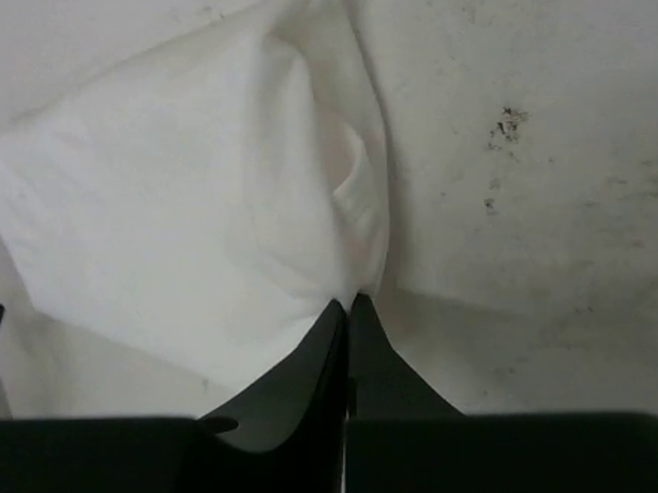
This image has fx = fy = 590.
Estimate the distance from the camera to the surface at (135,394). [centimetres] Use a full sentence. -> The surface at (135,394) sits 35.3 cm from the camera.
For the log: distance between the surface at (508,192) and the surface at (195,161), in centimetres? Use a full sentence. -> The estimated distance from the surface at (195,161) to the surface at (508,192) is 10.6 cm.
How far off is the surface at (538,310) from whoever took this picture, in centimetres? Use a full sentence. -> The distance from the camera to the surface at (538,310) comes out to 12.7 cm.
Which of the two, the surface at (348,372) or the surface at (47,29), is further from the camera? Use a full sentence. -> Between the surface at (348,372) and the surface at (47,29), the object deeper in the scene is the surface at (47,29).
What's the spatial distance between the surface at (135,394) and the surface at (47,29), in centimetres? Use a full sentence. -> The distance separating the surface at (135,394) and the surface at (47,29) is roughly 20.5 cm.
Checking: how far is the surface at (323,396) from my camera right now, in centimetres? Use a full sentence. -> The camera sees the surface at (323,396) at a depth of 9.0 cm.
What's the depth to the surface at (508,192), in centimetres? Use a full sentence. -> The z-distance from the camera to the surface at (508,192) is 12.5 cm.
